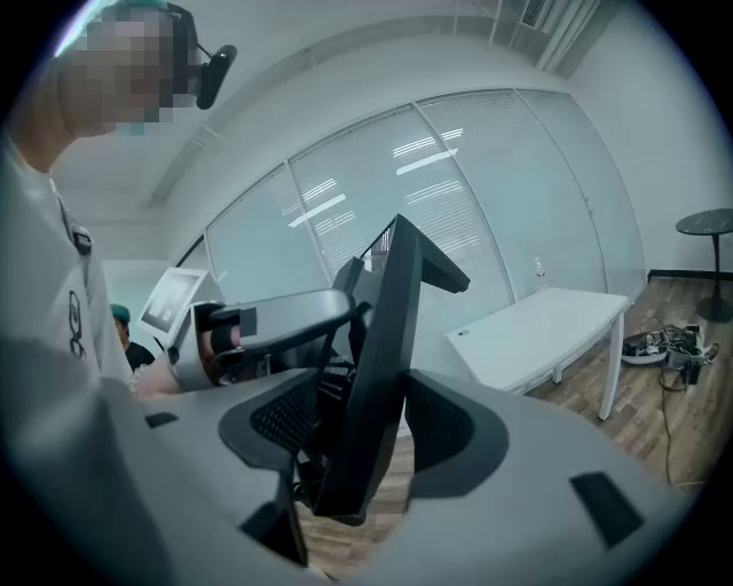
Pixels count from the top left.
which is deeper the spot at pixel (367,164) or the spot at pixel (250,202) The spot at pixel (250,202)
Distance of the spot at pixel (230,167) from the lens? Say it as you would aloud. One hundred twenty-three centimetres
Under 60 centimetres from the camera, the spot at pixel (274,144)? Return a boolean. False
